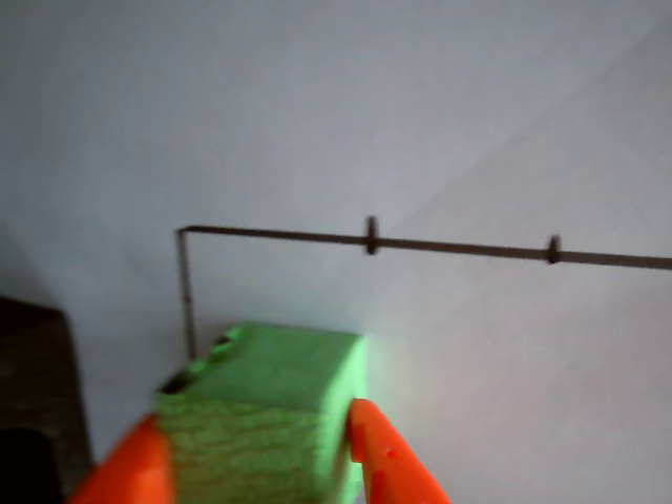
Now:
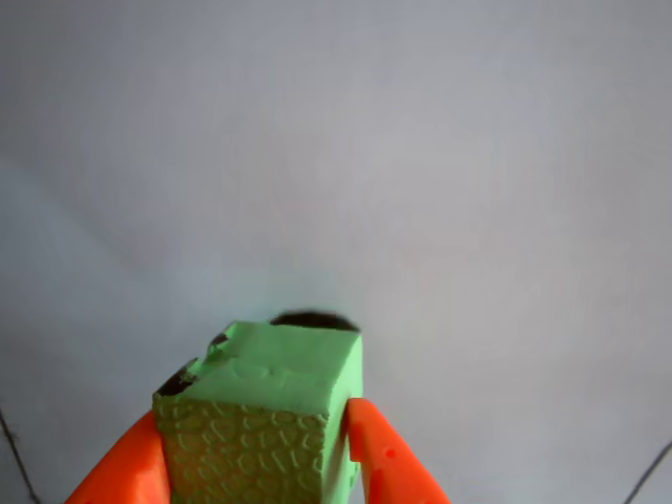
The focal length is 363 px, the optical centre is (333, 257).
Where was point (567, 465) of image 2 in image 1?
out of view
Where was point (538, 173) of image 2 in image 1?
out of view
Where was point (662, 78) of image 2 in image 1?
out of view
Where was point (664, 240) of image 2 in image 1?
out of view
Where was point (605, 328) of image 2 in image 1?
out of view
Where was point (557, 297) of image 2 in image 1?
out of view
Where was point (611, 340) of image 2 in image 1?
out of view
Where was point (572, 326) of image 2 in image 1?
out of view
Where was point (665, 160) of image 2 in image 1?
out of view
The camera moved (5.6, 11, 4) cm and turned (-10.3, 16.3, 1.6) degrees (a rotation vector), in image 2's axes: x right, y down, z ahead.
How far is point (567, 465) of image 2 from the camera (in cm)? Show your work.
Match in image 1: out of view, so can't triangulate
Depth ≈ 10.4 cm
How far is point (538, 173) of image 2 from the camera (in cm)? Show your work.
Match in image 1: out of view, so can't triangulate
Depth ≈ 7.4 cm
